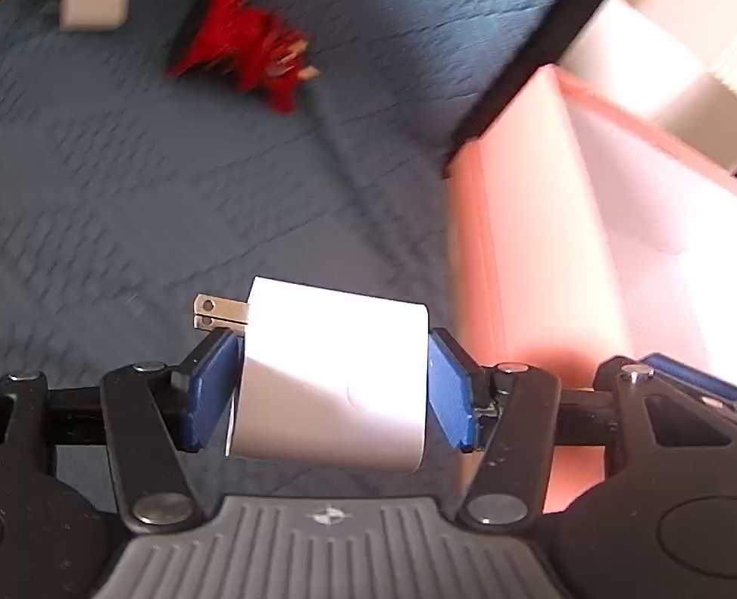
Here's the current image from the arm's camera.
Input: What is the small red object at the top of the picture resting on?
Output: The red object is resting on the blue quilted cover.
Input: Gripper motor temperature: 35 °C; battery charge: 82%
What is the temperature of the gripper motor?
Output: The gripper motor temperature is 35 °C.
Input: Can you measure the blue quilted cover at x=45, y=226 to the pink box at x=515, y=218, in centimetres?
Output: Roughly 27.2 centimetres
Input: Distance of the red figurine at x=250, y=48 from the lens, in centimetres?
Output: Roughly 31.7 centimetres
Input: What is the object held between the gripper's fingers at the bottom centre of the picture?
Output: It is a white plug-in charger with metal prongs.
Input: The blue quilted cover at x=45, y=226 and the pink box at x=515, y=218: which of them is farther from the lens?
Output: The pink box
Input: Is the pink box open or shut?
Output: Open
Input: Please tell me the depth of the large white charger at x=333, y=385 as seen from the camera. I need it in centimetres.
Output: Roughly 13.8 centimetres
